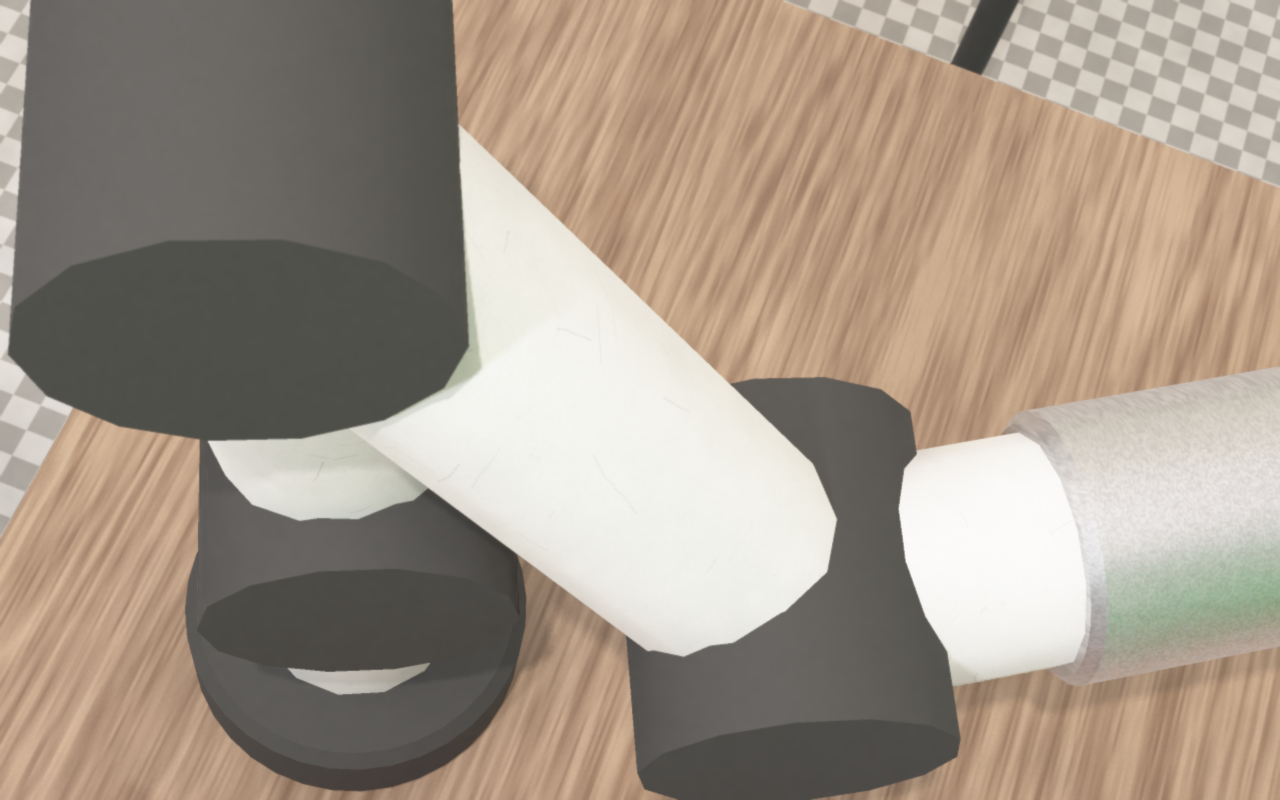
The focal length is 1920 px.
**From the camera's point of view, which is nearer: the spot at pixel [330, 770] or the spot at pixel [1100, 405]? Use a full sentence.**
Looking at the spot at pixel [330, 770] and the spot at pixel [1100, 405], the camera sits closer to the spot at pixel [1100, 405].

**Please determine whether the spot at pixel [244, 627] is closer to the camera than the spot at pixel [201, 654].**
Yes

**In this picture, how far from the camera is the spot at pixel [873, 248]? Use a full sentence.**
The distance from the camera to the spot at pixel [873, 248] is 716 millimeters.

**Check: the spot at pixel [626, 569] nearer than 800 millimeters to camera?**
Yes

